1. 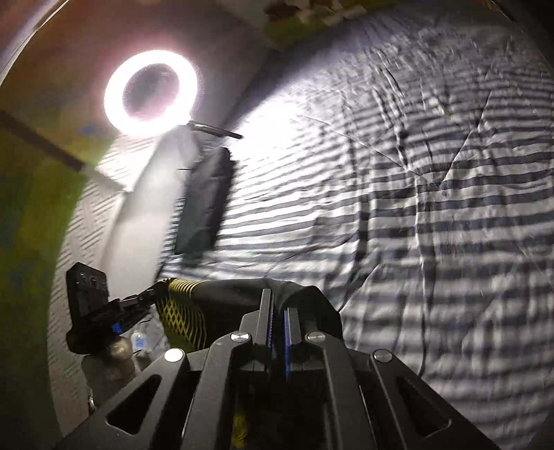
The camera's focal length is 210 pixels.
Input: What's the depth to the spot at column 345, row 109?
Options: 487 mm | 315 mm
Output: 315 mm
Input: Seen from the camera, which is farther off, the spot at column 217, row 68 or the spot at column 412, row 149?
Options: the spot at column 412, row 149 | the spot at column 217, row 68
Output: the spot at column 217, row 68
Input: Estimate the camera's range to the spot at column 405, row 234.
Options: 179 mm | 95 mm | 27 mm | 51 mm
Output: 179 mm
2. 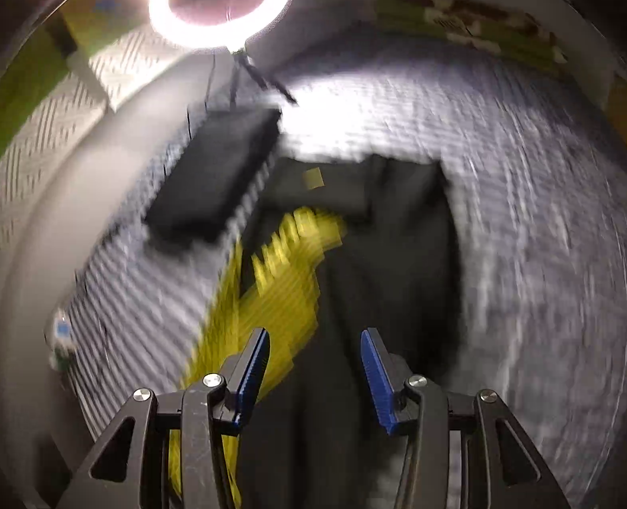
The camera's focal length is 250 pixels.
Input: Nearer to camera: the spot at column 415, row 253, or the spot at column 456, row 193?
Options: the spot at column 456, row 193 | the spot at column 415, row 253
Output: the spot at column 415, row 253
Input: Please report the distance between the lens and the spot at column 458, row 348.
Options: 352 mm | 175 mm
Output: 175 mm
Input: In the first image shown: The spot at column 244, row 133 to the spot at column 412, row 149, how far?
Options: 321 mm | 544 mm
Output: 544 mm
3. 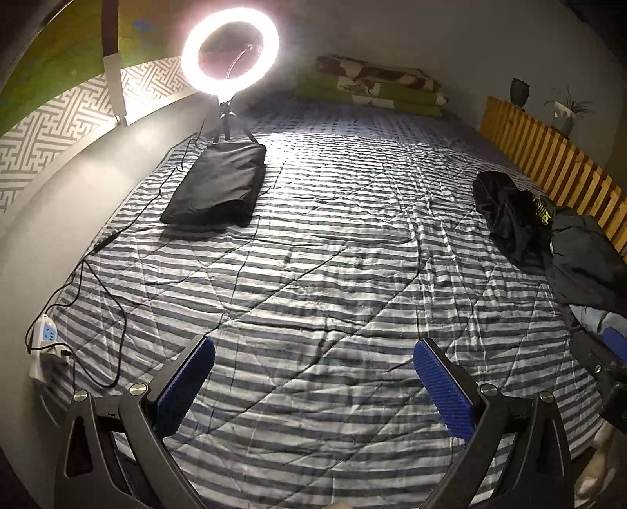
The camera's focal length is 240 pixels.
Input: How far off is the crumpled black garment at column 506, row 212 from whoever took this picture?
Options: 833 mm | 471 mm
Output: 471 mm
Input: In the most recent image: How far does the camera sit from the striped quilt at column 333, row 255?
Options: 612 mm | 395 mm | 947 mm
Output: 395 mm
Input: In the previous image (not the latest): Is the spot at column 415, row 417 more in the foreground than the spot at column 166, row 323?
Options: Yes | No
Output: Yes
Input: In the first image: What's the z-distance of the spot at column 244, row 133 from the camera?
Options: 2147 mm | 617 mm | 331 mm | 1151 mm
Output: 617 mm
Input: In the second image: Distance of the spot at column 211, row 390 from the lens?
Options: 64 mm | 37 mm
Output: 64 mm
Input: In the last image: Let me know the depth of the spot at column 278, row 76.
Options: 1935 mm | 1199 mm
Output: 1199 mm
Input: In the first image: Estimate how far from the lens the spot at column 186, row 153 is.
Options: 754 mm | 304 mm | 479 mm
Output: 754 mm
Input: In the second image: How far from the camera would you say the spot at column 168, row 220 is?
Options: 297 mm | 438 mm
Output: 297 mm
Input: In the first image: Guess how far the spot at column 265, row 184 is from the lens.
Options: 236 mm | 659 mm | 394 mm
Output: 394 mm
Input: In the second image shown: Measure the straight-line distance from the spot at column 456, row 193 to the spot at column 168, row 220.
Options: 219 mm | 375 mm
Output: 375 mm
